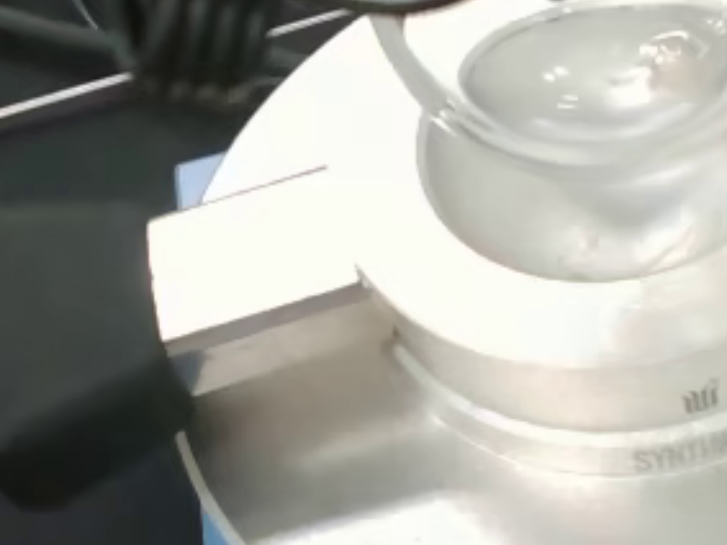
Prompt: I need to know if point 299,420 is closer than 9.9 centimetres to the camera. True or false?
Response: False

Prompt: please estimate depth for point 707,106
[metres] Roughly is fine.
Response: Approx. 0.18 metres

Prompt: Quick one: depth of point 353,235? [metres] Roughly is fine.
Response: Approx. 0.21 metres

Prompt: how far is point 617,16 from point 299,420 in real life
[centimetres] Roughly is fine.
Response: Approx. 8 centimetres

